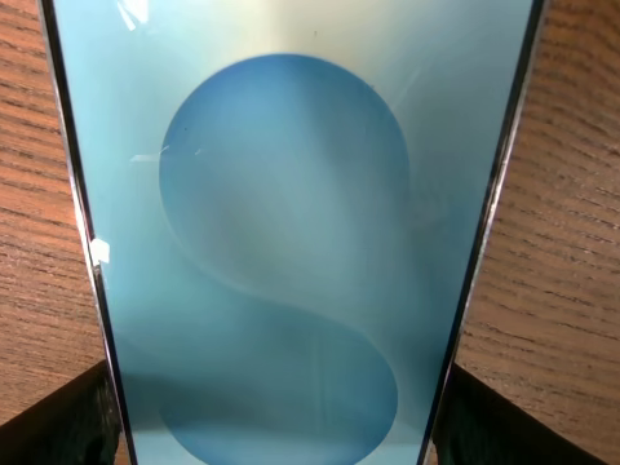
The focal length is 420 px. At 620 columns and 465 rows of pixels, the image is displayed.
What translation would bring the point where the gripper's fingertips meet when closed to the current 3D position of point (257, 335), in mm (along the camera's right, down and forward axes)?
(-3, -14, -14)

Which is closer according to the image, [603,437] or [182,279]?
[182,279]

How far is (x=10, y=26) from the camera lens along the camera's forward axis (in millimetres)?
65

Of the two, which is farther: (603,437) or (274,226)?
(603,437)

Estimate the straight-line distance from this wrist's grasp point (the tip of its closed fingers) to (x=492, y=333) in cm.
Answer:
4.9

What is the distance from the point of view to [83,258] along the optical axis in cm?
8.2

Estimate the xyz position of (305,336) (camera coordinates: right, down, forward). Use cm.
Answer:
(-0.1, 2.0, 8.1)

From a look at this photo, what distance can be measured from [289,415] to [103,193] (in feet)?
0.190

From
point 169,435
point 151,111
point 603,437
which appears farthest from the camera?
point 603,437

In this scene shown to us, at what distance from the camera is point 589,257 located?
8.8cm

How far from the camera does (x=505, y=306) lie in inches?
3.63

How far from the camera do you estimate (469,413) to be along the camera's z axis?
79 mm

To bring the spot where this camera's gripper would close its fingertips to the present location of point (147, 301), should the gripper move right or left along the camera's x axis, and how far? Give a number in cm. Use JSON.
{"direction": "left", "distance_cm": 2.4}

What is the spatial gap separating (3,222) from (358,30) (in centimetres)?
7.5

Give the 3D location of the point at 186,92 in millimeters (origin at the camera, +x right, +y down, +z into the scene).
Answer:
(-19, -22, 65)

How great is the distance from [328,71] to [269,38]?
0.034 ft

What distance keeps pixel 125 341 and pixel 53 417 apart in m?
0.019

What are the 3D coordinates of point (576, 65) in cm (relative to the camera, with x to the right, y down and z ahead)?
(4.5, -2.8, 7.2)

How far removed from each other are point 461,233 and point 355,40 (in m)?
0.039

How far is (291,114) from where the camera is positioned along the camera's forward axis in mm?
67

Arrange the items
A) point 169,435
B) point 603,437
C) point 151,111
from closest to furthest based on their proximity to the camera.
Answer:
point 151,111
point 169,435
point 603,437

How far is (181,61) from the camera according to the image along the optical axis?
6.3cm

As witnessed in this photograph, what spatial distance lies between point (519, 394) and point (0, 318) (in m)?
0.121

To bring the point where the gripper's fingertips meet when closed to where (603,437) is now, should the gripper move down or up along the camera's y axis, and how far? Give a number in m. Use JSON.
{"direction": "down", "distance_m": 0.018}

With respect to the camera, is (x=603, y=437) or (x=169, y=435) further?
(x=603, y=437)

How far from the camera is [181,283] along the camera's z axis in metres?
0.076

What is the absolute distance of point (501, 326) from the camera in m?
0.094
